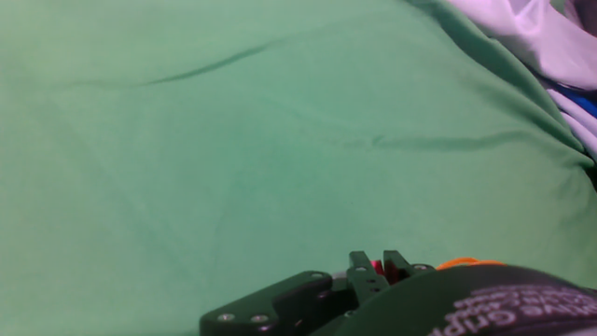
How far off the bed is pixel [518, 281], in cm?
~15.5 cm
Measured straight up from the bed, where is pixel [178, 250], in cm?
~0.0 cm
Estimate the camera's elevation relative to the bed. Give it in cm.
~20.6 cm
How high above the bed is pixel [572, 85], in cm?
~2.9 cm
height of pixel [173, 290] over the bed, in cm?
~0.0 cm
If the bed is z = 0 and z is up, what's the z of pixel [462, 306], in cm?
~15.2 cm
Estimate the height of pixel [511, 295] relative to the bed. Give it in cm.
~15.6 cm
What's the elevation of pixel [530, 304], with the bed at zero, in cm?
~16.0 cm
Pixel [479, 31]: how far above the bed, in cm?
~2.3 cm
